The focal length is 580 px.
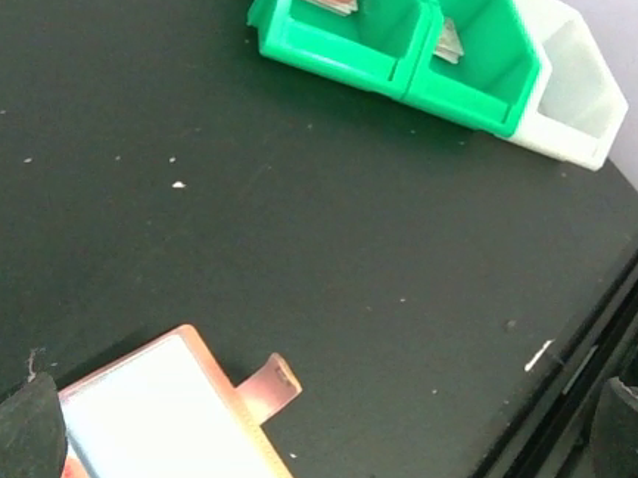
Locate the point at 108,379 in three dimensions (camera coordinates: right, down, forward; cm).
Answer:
(-9.0, 6.0, 24.9)

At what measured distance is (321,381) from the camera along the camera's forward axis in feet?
1.054

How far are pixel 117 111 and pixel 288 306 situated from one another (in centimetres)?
15.3

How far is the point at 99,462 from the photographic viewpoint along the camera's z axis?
23.5 centimetres

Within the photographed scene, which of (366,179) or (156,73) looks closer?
(156,73)

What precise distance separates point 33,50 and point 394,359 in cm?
28.0

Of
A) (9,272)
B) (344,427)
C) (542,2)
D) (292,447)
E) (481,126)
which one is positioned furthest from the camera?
(542,2)

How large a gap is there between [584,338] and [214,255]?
313 millimetres

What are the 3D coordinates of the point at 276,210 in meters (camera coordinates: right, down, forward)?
(-0.027, -0.018, 0.365)

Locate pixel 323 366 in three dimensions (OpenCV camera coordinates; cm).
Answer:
(0.3, 7.1, 32.6)

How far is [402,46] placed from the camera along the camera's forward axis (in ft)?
1.450

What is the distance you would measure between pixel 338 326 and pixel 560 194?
31.8cm

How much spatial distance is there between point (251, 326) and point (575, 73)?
1.506 ft

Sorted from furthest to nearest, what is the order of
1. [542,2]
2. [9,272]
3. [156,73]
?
1. [542,2]
2. [156,73]
3. [9,272]

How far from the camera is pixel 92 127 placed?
0.327 meters

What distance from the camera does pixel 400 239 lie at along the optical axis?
1.341ft

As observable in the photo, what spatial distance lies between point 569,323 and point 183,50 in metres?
0.359

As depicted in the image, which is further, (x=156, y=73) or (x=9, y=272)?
(x=156, y=73)

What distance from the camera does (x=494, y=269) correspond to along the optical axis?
0.445 metres

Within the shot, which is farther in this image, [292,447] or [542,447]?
[542,447]

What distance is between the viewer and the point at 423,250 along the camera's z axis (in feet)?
1.365

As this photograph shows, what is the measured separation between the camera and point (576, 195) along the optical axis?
0.567 metres

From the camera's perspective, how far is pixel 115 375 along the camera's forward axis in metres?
0.251
